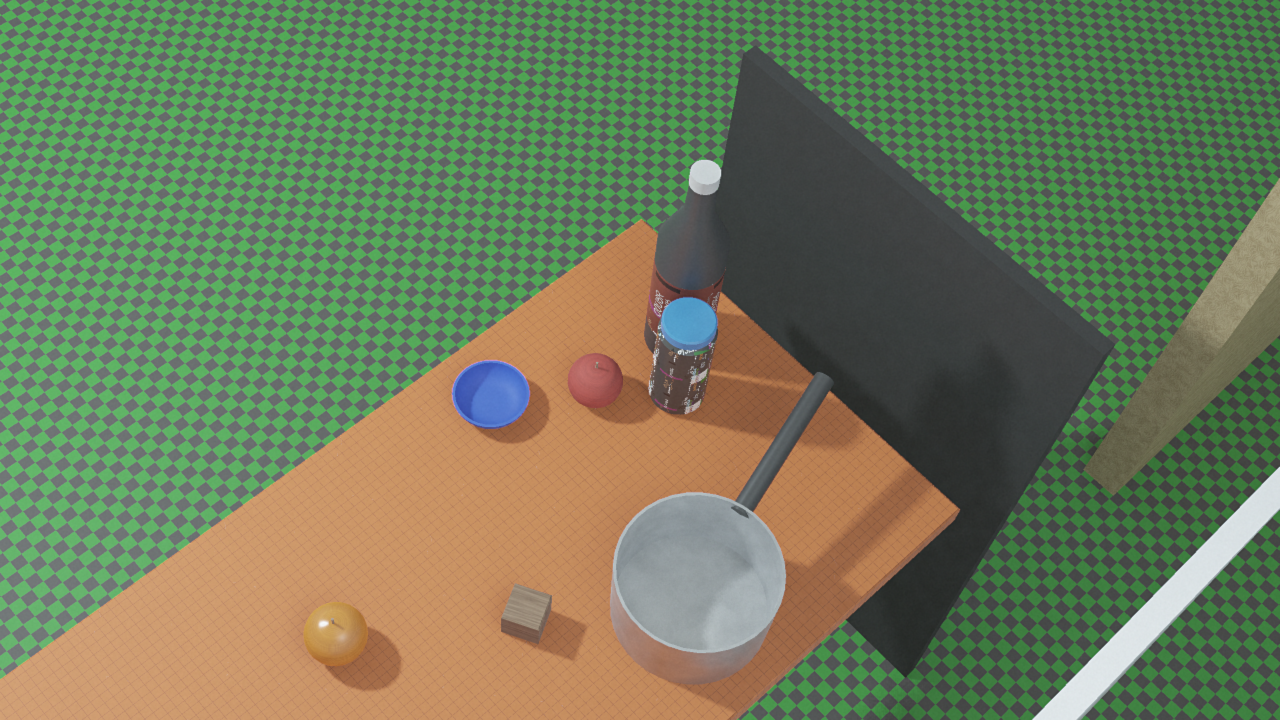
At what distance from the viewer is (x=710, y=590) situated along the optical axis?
1.67 meters

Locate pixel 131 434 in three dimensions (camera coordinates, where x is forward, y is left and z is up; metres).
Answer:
(2.579, 0.814, -0.119)

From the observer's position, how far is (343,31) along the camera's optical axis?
9.996ft

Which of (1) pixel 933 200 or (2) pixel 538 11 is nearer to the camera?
(1) pixel 933 200

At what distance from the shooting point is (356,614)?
1.58 metres

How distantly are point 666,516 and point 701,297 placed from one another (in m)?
0.23

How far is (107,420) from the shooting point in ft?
8.49

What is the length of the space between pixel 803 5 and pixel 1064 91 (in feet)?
1.74

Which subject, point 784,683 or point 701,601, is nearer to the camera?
point 701,601

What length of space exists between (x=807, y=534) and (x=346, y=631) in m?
0.49

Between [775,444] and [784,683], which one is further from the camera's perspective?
[784,683]

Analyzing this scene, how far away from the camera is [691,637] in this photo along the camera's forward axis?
163.7cm

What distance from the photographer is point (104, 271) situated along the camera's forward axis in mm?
2734

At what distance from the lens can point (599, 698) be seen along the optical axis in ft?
5.25

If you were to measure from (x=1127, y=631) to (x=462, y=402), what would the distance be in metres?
0.83

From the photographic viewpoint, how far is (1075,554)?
259.1 cm

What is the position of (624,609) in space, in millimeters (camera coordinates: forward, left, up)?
(1551, 15, -240)
